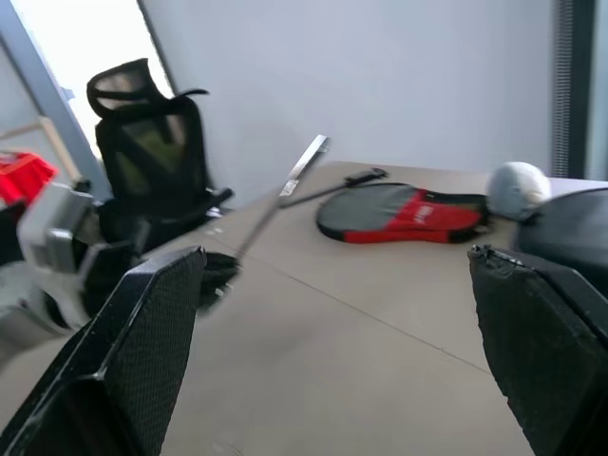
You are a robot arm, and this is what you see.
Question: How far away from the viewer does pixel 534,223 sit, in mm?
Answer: Roughly 409 mm.

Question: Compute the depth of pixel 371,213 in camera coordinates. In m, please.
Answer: Pixel 371,213 sits about 0.561 m away.

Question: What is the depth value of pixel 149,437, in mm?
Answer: Its depth is about 66 mm.

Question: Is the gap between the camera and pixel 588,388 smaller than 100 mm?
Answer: yes

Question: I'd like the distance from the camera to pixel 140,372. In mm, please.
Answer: It's about 64 mm away.

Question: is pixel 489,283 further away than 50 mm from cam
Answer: yes

